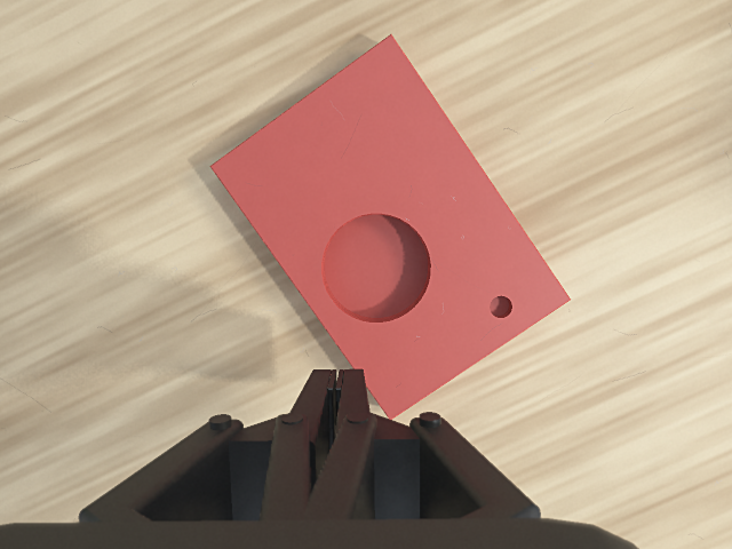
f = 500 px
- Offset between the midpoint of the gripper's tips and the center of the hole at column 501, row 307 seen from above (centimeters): 5.9
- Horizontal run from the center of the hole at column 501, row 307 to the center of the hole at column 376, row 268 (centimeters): 4.4
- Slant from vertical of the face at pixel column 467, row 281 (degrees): 90
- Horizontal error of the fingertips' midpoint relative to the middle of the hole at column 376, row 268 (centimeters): 4.0
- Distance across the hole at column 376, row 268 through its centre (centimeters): 3.7
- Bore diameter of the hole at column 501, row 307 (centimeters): 0.8
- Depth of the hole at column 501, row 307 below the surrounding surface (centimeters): 0.4
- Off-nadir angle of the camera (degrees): 5
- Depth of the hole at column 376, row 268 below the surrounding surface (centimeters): 1.0
